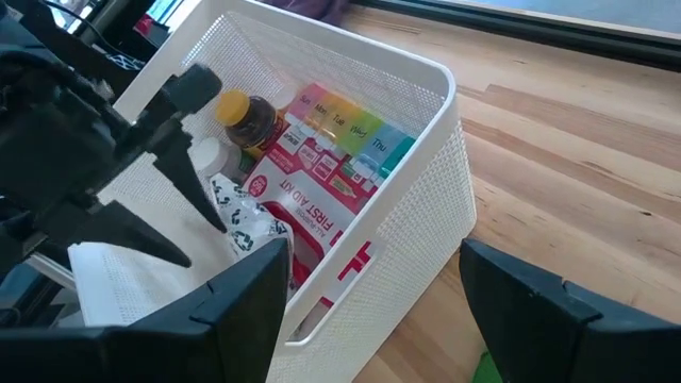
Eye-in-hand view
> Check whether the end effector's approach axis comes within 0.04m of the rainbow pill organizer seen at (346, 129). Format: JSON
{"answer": true}
